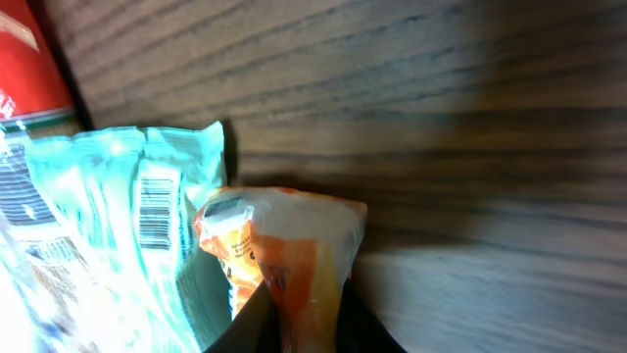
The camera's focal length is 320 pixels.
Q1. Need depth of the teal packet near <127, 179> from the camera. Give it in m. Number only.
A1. 0.102

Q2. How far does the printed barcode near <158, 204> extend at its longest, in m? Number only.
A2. 0.023

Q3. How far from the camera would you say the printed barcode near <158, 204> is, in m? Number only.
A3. 0.101

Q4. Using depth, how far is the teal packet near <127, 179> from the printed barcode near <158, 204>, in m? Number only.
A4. 0.013

